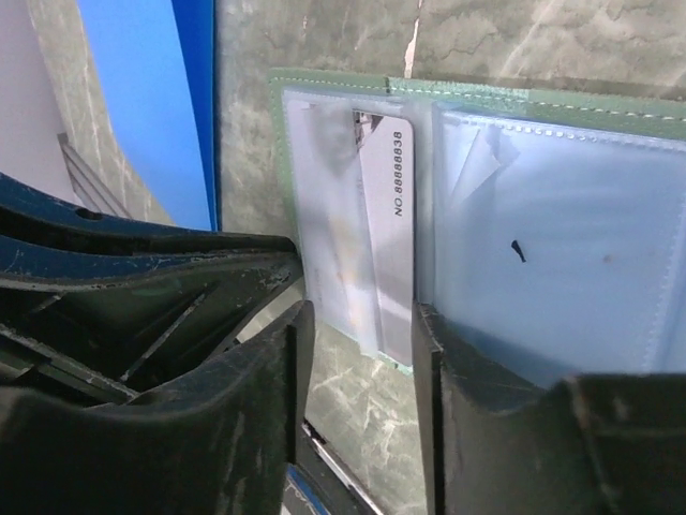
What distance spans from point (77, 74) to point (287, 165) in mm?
318

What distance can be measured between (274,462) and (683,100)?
0.10 meters

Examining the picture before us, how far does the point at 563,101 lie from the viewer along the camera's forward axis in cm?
9.5

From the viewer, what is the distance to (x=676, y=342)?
0.287 ft

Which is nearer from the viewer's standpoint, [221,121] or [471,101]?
[471,101]

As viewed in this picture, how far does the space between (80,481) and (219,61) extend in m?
0.20

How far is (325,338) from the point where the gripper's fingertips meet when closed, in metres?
0.07

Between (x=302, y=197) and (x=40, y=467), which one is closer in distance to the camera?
(x=40, y=467)

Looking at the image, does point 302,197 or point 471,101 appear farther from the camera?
point 302,197

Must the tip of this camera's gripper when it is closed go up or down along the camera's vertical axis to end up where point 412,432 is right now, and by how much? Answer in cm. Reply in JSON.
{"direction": "down", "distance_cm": 5.3}

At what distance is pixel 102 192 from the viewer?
49.5 cm

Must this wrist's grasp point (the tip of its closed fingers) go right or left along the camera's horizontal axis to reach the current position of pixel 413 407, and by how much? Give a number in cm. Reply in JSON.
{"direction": "right", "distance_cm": 2.1}

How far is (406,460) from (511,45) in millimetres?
167

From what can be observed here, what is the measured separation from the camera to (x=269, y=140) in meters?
0.20

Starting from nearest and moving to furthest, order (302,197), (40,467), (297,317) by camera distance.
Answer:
(40,467)
(297,317)
(302,197)

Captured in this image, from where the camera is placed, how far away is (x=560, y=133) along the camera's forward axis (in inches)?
3.68

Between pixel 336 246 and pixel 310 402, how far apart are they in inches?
4.73

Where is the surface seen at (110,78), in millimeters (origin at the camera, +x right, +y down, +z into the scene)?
(-148, -114, 308)

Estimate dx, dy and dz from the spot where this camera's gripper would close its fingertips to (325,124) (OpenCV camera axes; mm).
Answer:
(-12, -62, 5)

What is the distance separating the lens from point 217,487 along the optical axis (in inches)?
2.56

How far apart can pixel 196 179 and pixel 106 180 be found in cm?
25.4

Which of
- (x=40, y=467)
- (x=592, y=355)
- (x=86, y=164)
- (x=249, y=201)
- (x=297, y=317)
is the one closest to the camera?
(x=40, y=467)

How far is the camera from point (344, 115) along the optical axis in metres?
0.14

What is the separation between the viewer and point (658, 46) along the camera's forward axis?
0.256ft

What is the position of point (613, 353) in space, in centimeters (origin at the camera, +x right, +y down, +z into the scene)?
(6.1, 2.2, 9.9)

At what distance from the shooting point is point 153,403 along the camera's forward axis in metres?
0.07

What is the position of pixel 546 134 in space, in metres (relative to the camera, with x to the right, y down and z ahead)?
(0.043, -0.026, 0.096)
